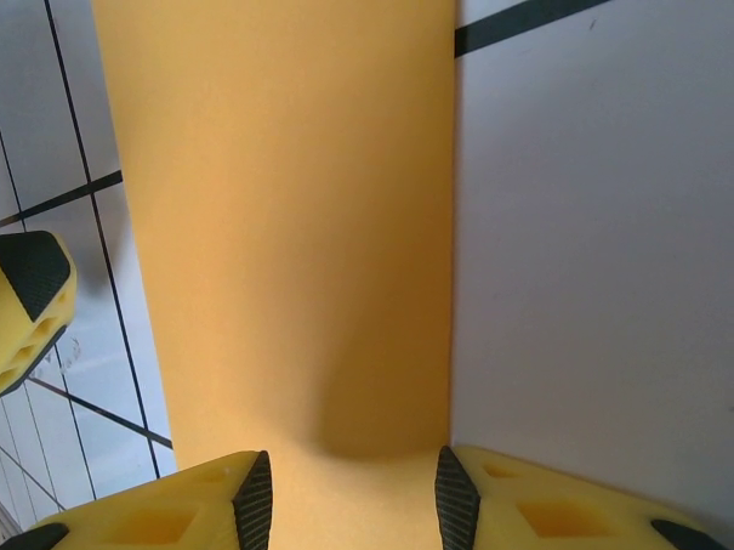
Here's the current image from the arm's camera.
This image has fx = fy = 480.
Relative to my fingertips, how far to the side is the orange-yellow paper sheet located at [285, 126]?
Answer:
left by 0.5 in
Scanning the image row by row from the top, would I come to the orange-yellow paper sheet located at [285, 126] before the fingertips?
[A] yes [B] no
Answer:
A
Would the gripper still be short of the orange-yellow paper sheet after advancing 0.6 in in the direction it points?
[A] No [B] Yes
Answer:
B
